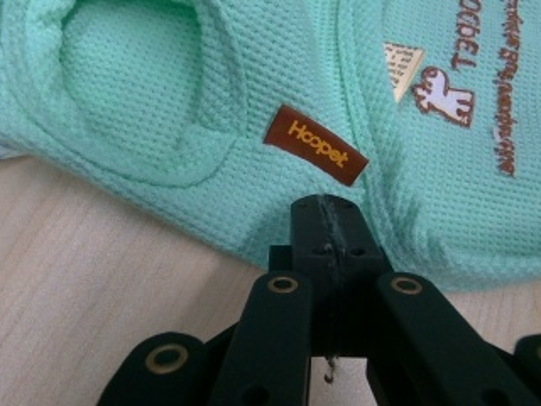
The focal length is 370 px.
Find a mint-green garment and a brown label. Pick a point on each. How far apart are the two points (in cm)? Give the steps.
Mint-green garment: at (136, 88), depth: about 11.6 cm
Brown label: at (298, 134), depth: about 11.7 cm
Gap in the image plane: about 5.4 cm
Depth gap = 11.7 - 11.6 = 0.1 cm
Distance = sqrt(gap in the image plane^2 + depth gap^2) = sqrt(5.4^2 + 0.1^2) = 5.4 cm
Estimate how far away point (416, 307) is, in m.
0.063
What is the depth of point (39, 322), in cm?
9.8
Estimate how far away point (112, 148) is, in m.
0.111
